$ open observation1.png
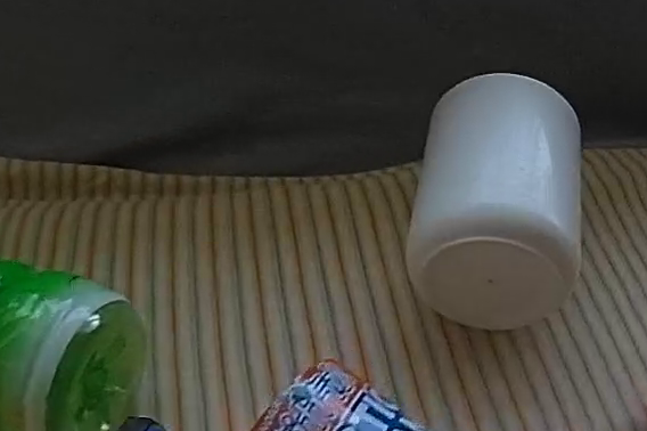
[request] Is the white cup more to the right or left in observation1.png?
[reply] right
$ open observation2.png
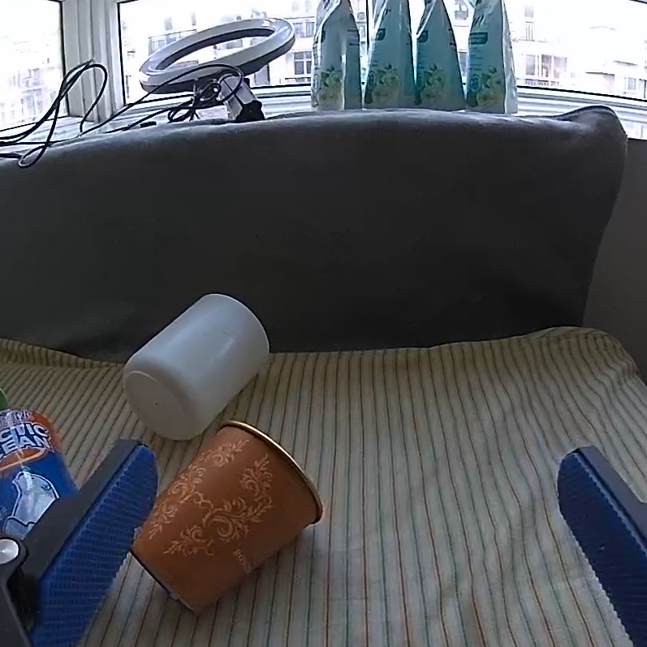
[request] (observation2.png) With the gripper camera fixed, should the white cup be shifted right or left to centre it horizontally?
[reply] right
